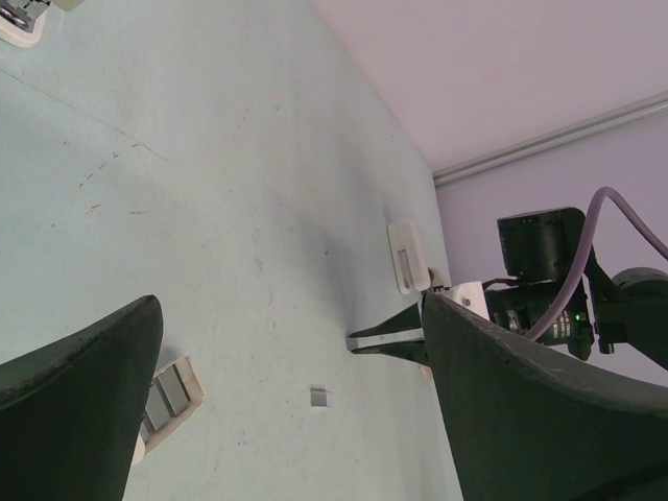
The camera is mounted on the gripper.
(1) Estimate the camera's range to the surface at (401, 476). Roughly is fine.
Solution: 0.51 meters.
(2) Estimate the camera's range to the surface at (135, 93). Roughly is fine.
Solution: 0.30 meters.
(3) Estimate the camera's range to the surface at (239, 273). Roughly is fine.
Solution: 0.35 meters.
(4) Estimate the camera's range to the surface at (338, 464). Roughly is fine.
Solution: 0.40 meters.
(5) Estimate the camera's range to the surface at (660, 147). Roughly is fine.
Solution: 0.86 meters.
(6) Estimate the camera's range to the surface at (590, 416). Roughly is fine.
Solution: 0.07 meters.
